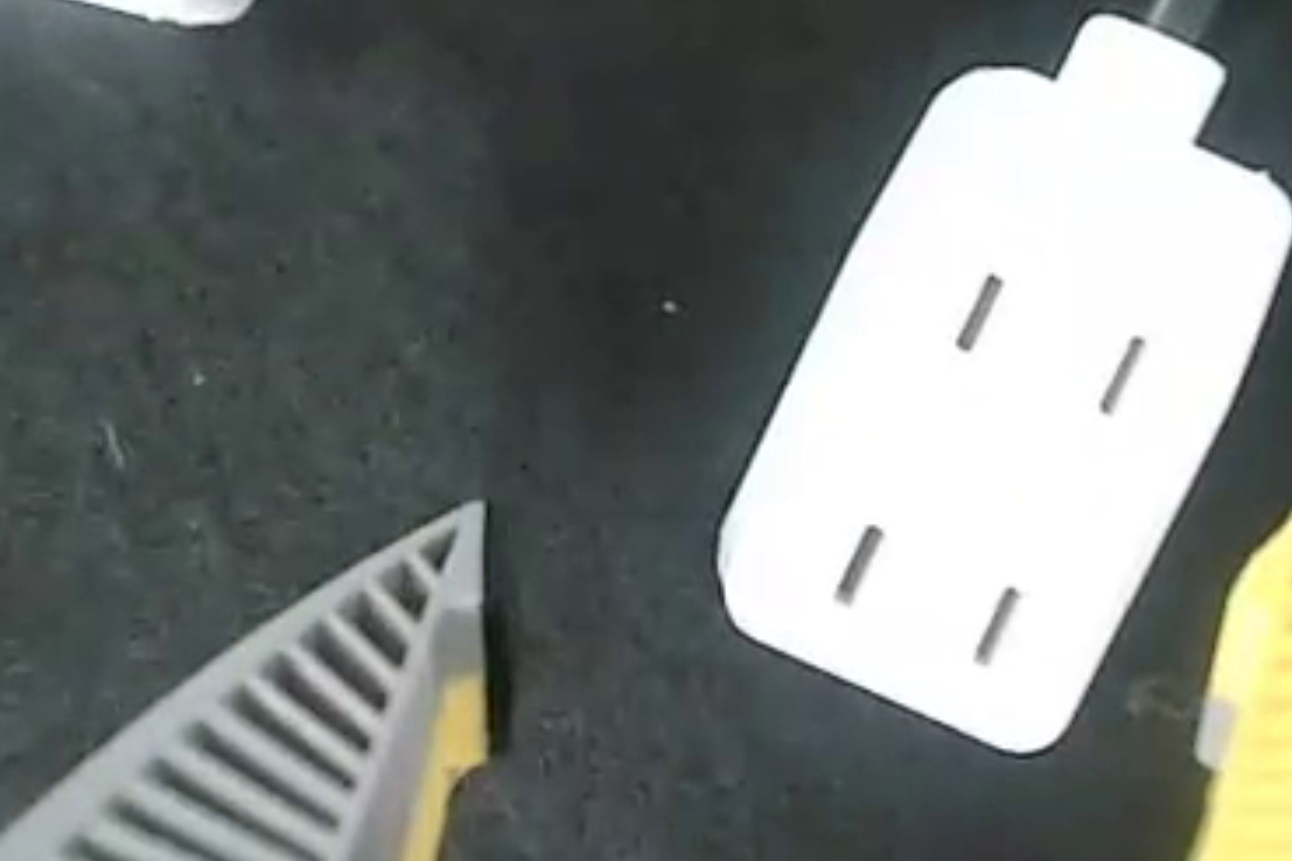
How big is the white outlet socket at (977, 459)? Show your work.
Physical size ≈ 5.7 cm
Edges: (868, 691), (1177, 39)
Size in pixels = sqrt((1177 - 868)^2 + (691 - 39)^2) = 722 px
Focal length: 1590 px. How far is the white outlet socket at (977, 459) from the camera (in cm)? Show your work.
Distance from the camera = focal length * physical size / size in pixels = 1590 * 5.7 / 722 = 12.6 cm
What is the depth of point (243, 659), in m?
0.11
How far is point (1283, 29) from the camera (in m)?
0.14
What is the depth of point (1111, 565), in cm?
12.2
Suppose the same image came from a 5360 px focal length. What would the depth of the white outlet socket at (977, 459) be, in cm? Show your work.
Distance from the camera = focal length * physical size / size in pixels = 5360 * 5.7 / 722 = 42.3 cm
